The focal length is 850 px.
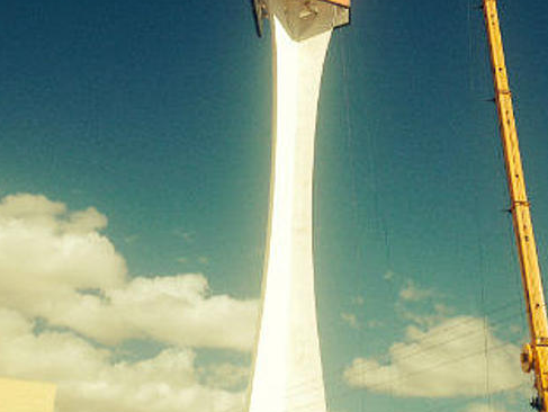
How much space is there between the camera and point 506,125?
4987 centimetres

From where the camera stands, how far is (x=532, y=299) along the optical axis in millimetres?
45232

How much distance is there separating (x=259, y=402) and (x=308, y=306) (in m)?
5.27

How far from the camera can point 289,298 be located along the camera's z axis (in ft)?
140

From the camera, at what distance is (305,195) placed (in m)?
44.6

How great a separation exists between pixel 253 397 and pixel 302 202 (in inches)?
405

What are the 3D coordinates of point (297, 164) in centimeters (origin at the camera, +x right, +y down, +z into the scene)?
(127, -221, 4503)

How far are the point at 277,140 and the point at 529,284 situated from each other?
15.5 meters

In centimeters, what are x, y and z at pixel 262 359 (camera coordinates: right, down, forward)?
(-52, 720, 4062)

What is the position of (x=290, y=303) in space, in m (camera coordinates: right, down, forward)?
(0.85, 4.78, 42.52)

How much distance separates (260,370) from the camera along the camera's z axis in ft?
133

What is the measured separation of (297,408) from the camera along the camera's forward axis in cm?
4121

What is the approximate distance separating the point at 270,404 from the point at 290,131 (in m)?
14.1

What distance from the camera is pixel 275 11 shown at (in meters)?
48.2

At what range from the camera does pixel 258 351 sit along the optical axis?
133 ft

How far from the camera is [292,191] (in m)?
44.3
